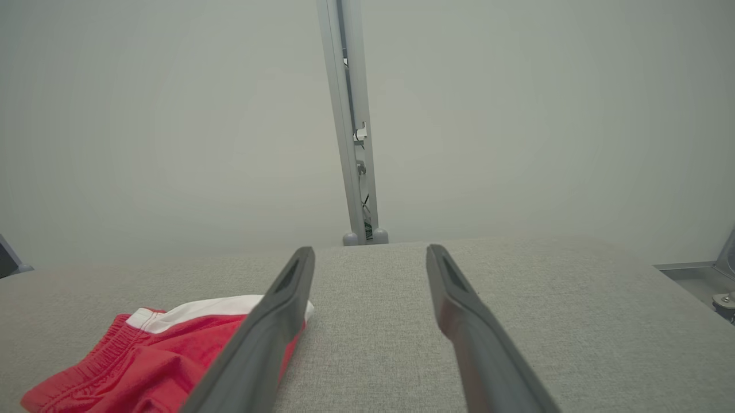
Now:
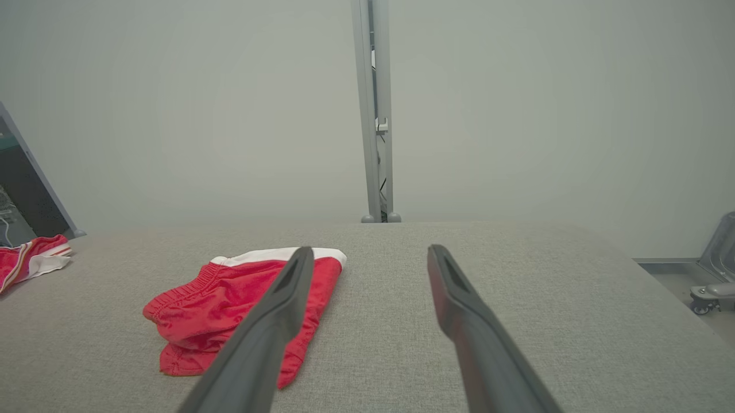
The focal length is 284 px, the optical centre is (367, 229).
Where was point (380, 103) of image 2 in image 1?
[356, 105]
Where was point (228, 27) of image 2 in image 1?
[174, 24]
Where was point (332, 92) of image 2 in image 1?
[299, 95]
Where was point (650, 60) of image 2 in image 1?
[657, 45]
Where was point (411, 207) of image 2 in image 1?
[398, 220]
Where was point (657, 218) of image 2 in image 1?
[670, 221]
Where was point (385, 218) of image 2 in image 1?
[369, 233]
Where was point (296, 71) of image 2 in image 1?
[256, 72]
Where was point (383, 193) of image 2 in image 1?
[367, 206]
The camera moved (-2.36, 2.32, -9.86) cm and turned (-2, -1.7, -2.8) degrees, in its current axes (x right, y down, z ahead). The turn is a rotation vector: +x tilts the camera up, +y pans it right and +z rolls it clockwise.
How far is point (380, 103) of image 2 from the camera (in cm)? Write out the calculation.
In image 1: (356, 105)
Lens distortion: small
Without the rotation = (356, 105) rotated by (2, 1.7, 2.8) degrees = (371, 93)
Shift in y = 93 - 103 = -10 px
Pixels from centre = 93 - 229 = -136 px
Depth = (focal length * move down - pixels from centre * move ahead) / shift = (284 * 2.32 - (-136) * (-9.86)) / (-10) = (658.88 - 1340.96) / (-10) = -682.08 / (-10) = 68.2 cm
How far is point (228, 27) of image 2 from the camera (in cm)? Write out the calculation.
In image 1: (174, 24)
Lens distortion: too large to triangulate
Depth by eye ~ 61.9 cm
